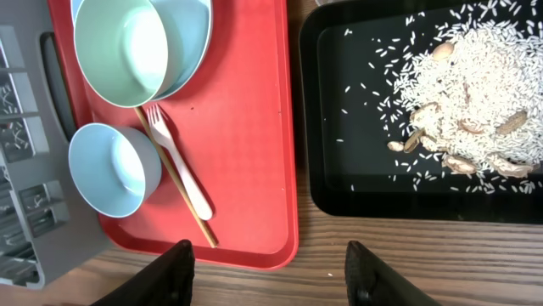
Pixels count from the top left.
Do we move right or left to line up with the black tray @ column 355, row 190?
Right

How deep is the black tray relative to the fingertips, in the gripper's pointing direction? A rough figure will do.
18cm

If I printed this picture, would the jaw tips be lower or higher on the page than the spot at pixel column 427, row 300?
Higher

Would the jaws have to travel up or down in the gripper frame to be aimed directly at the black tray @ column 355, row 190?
Down

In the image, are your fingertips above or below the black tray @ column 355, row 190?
Below

